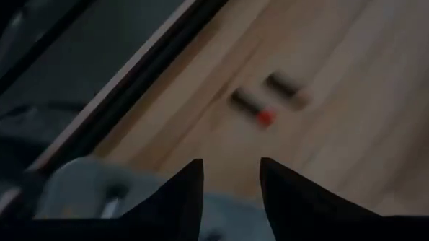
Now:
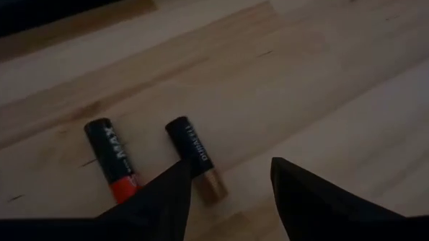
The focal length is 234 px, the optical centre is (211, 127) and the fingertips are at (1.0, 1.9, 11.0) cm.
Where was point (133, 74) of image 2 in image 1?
[234, 61]
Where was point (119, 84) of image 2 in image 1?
[230, 69]
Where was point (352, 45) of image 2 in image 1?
out of view
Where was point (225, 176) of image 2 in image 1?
[306, 90]
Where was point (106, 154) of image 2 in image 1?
[246, 104]
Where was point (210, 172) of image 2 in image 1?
[299, 91]
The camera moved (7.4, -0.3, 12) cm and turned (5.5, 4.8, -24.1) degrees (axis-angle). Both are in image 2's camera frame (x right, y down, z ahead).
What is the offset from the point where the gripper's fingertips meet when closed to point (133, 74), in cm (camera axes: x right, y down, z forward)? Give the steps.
In image 1: (234, 61)
Lens distortion: small
Corrected for the turn = (234, 61) rotated by (-5.5, -4.8, 24.1) degrees = (234, 95)
Disparity in x = 234 - 133 = 101 px
Pixels from centre = 234 - 211 = 23 px
Depth = (focal length × move right - pixels from centre × move ahead) / disparity = (234 × 7.4 - 23 × 12) / 101 = (1731.6 - 276) / 101 = 1455.6 / 101 = 14.4 cm
Right of the camera = (x - centre x) × depth / focal length = (133 - 211) × 14.4 / 234 = -4.8 cm
Down from the camera = (y - centre y) × depth / focal length = (74 - 127) × 14.4 / 234 = -3.3 cm
Offset = (right, down, depth) - fingertips = (-4.8, -3.3, 14.4) - (1.0, 1.9, 11.0) = (-5.8, -5.2, 3.4) cm
Between the fingers? no
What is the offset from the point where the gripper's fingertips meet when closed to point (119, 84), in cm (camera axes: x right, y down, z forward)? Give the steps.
In image 1: (230, 69)
Lens distortion: small
Corrected for the turn = (230, 69) rotated by (-5.5, -4.8, 24.1) degrees = (228, 100)
Disparity in x = 228 - 119 = 109 px
Pixels from centre = 228 - 211 = 17 px
Depth = (focal length × move right - pixels from centre × move ahead) / disparity = (234 × 7.4 - 17 × 12) / 109 = (1731.6 - 204) / 109 = 1527.6 / 109 = 14.0 cm
Right of the camera = (x - centre x) × depth / focal length = (119 - 211) × 14.0 / 234 = -5.5 cm
Down from the camera = (y - centre y) × depth / focal length = (84 - 127) × 14.0 / 234 = -2.6 cm
Offset = (right, down, depth) - fingertips = (-5.5, -2.6, 14.0) - (1.0, 1.9, 11.0) = (-6.5, -4.5, 3.0) cm
Between the fingers? no
